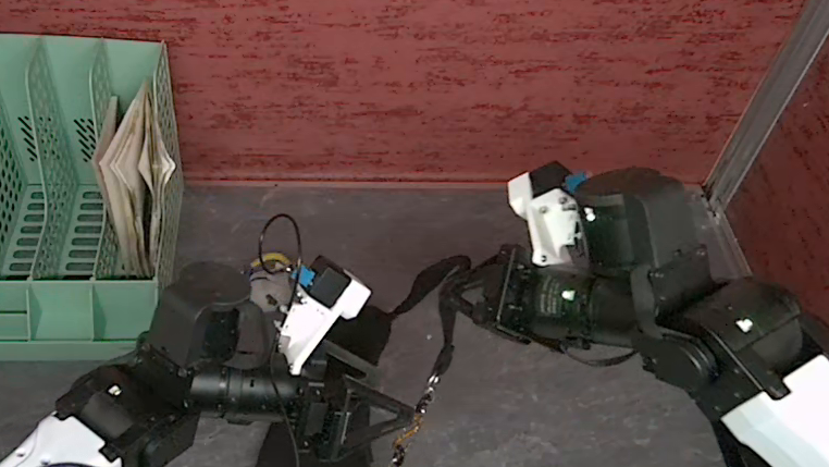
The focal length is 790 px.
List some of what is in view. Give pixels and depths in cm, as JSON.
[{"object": "folded papers", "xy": [136, 163], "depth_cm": 93.9}]
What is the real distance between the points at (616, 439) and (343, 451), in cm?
49.5
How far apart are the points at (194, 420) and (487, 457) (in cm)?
49.6
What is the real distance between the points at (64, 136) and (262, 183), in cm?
31.2
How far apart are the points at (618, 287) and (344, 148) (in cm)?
71.0
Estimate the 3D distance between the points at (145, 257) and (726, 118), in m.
0.875
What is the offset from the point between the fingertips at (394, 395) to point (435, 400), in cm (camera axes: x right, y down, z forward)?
4.3, 1.1, 4.0
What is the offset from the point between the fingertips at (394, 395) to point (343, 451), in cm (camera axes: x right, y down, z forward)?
-4.8, 3.3, -6.5
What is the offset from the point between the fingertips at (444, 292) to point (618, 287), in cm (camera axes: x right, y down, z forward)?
9.7, -0.9, -14.6
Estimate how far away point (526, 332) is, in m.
0.613
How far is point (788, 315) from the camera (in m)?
0.478
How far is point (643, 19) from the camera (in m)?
1.044
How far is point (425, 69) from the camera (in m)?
1.103
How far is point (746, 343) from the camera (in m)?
0.465
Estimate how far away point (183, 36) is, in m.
1.059
